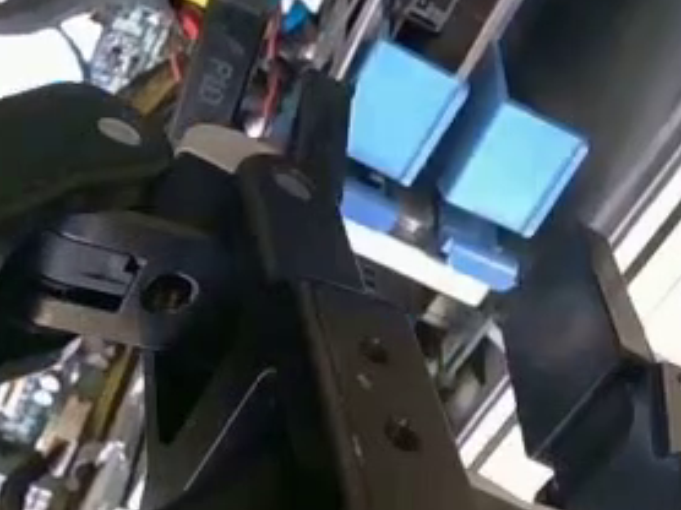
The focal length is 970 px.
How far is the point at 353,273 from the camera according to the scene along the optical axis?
107mm

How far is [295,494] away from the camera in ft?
0.27

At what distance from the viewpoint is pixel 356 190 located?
0.674 feet

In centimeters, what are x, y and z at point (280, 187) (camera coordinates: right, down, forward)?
(-0.7, -0.8, 11.7)

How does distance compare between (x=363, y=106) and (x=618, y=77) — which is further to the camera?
(x=618, y=77)

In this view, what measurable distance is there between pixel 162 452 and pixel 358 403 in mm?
38

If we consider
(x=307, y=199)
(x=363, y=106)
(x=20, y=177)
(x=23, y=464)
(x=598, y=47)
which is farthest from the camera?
(x=23, y=464)

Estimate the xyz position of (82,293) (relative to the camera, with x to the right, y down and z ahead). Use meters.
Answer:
(-0.029, 0.004, 0.111)

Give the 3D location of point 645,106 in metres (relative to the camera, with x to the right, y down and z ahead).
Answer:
(0.071, -0.034, 0.220)

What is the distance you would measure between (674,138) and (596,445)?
10.0 cm

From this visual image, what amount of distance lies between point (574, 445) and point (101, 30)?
0.25 m

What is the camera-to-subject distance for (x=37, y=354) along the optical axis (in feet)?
0.38

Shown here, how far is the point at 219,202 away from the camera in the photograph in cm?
11.7

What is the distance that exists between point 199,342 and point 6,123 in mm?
33

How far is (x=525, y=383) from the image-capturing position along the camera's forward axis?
0.15m

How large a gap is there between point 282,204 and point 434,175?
0.12 meters

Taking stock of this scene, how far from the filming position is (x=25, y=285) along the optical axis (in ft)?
0.35

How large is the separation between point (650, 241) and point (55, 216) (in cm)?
13.8

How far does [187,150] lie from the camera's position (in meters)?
0.12

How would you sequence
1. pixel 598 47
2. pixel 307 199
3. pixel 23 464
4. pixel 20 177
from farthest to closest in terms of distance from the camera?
1. pixel 23 464
2. pixel 598 47
3. pixel 307 199
4. pixel 20 177

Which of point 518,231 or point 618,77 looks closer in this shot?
point 518,231

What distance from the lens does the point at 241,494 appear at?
80 millimetres
